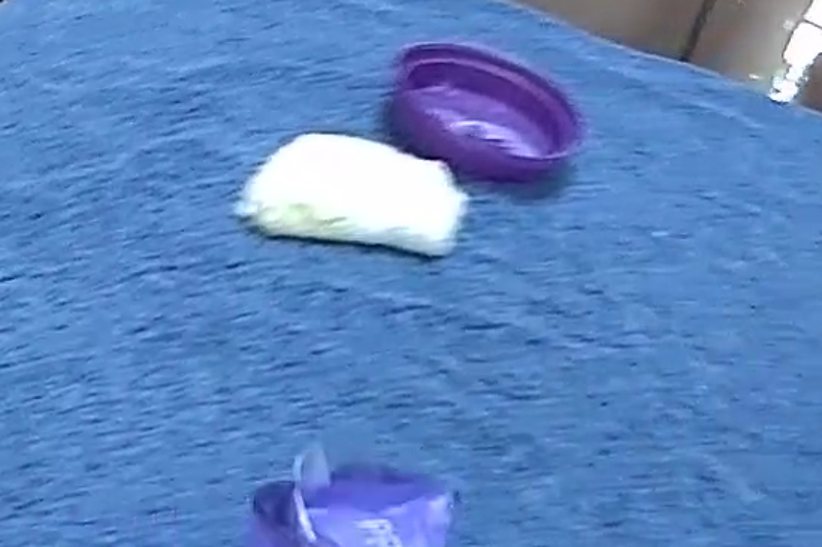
Measured horizontally, which is nearer the left border of the photo: the white tissue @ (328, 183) or the purple lid?
(A) the purple lid
(B) the white tissue
=> B
If a strip of tape covers one side edge of the picture far enough to hide the white tissue but not the purple lid, which edge is it on: left or right?
(A) right
(B) left
=> B
